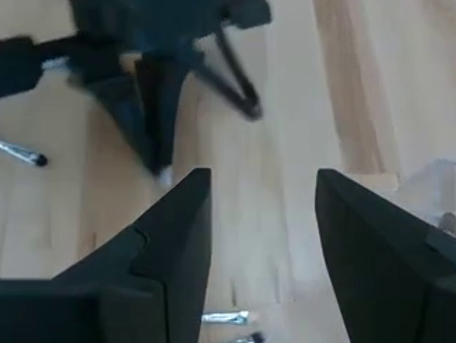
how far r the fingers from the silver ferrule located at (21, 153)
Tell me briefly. About 9.2 inches from the silver ferrule located at (21, 153).
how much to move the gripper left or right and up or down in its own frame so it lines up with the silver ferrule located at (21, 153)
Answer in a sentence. To line the gripper up with the silver ferrule located at (21, 153) in its own frame, it should move 5.5 inches left and 3.0 inches down.
